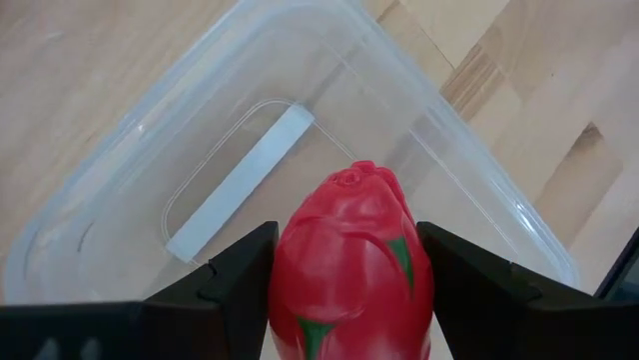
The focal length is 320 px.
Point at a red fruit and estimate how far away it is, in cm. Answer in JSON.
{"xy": [351, 289], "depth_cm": 7.7}
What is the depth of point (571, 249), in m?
0.206
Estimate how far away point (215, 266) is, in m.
0.073
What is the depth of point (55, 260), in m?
0.122
